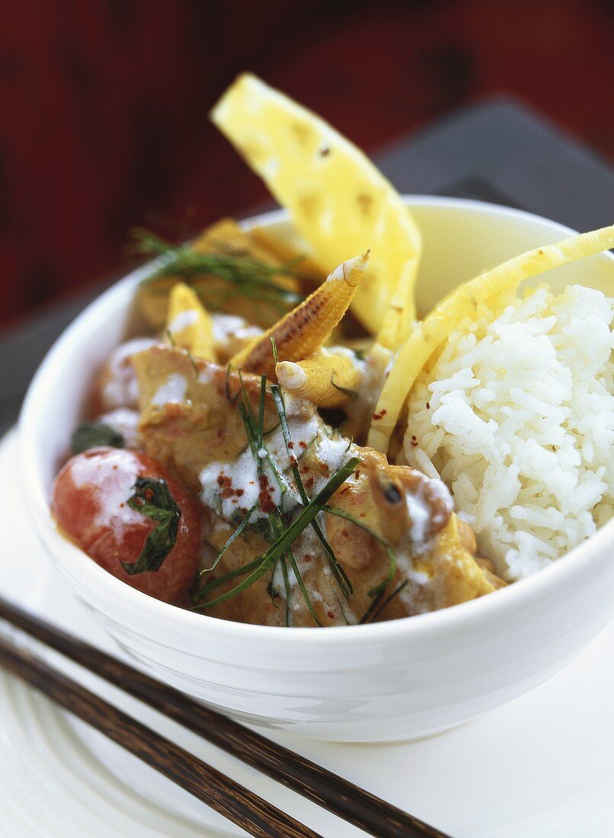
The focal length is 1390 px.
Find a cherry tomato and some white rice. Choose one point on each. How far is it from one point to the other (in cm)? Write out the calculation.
Cherry tomato: at (121, 522), depth ≈ 28.6 cm
White rice: at (524, 426), depth ≈ 27.4 cm
Gap in the image plane ≈ 8.3 cm
Depth gap = 28.6 - 27.4 = 1.2 cm
Straight-line distance = √(gap in the image plane² + depth gap²) = √(8.3² + 1.2²) = 8.4 cm
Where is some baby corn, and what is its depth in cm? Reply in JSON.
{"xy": [305, 321], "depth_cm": 28.3}
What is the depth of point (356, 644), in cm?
24.4
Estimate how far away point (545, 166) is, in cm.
42.5
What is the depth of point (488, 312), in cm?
28.7
